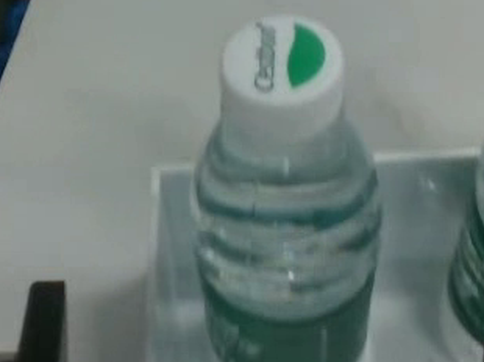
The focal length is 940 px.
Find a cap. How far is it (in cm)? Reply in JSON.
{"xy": [281, 63], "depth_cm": 26.5}
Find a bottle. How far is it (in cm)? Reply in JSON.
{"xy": [286, 181], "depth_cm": 27.9}
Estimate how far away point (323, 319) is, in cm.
31.9
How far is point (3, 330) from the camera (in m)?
0.426
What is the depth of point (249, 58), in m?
0.268
